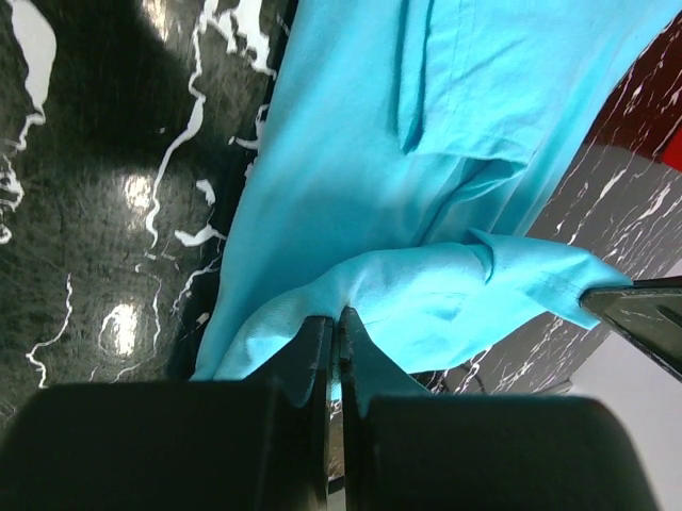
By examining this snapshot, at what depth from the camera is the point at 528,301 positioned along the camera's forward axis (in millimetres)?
248

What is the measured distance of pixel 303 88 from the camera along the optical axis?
0.140 metres

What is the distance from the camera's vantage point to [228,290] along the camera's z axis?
173 mm

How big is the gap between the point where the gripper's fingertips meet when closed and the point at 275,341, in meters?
0.025

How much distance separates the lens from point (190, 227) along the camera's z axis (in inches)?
6.41

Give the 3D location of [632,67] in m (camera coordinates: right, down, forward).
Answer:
(0.173, -0.115, 0.246)

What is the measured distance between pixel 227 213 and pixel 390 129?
0.242ft

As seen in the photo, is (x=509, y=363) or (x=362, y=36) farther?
(x=509, y=363)

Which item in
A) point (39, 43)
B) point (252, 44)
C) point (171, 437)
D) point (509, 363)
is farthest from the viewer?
point (509, 363)

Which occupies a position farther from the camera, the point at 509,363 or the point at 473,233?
the point at 509,363

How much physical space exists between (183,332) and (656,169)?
0.402m

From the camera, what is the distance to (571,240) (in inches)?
14.17

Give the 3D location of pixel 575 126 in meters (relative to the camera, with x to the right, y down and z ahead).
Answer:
(0.130, -0.074, 0.229)

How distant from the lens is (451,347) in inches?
9.77

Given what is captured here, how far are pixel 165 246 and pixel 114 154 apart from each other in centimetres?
4.2

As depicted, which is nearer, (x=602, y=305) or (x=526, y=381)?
(x=602, y=305)

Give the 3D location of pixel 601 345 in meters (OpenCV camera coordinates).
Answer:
(0.465, 0.155, 0.738)

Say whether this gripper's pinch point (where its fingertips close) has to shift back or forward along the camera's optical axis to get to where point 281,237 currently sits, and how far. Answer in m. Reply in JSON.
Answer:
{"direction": "forward", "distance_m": 0.023}

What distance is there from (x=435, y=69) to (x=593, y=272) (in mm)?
153

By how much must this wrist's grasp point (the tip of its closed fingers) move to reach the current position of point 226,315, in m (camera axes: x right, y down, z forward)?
(-0.048, 0.005, 0.029)

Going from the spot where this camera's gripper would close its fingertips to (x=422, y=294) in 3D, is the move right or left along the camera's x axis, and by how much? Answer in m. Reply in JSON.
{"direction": "right", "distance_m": 0.038}

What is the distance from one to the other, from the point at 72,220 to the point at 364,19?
0.118m

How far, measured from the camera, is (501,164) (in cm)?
20.5

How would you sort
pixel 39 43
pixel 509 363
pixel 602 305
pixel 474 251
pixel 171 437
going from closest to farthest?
pixel 171 437, pixel 39 43, pixel 474 251, pixel 602 305, pixel 509 363

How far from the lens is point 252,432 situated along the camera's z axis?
0.104 feet

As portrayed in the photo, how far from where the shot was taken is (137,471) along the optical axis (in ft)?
0.098

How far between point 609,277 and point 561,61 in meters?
0.125
